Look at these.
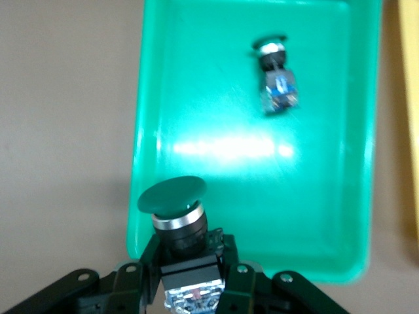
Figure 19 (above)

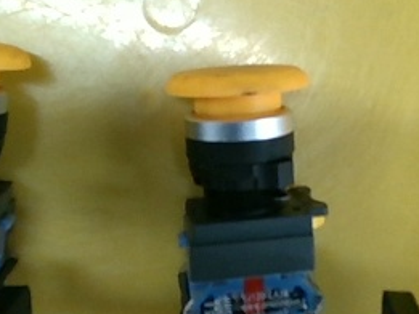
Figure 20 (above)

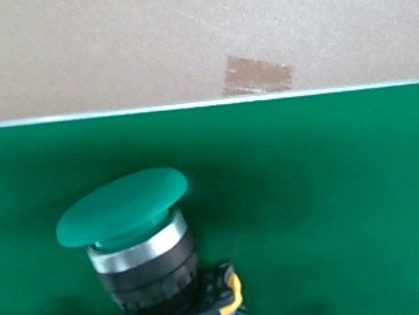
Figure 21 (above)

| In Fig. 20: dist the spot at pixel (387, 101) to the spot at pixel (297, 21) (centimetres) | 3.8 |
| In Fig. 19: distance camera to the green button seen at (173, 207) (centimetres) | 13.2 |
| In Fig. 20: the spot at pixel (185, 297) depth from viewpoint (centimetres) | 17.2 |
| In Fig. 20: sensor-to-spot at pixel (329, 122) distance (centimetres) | 18.9 |
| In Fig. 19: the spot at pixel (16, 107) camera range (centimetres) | 29.0 |
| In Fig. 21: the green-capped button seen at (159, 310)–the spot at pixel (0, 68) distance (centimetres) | 14.1 |
